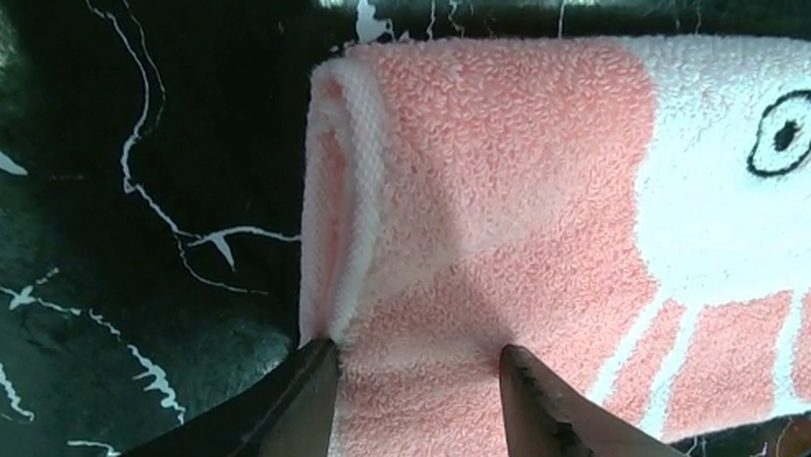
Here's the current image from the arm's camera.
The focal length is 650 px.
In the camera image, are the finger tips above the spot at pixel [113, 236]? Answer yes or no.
No.
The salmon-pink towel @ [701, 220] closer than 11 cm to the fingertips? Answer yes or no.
Yes.
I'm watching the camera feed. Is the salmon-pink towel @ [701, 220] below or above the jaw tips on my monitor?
Above.
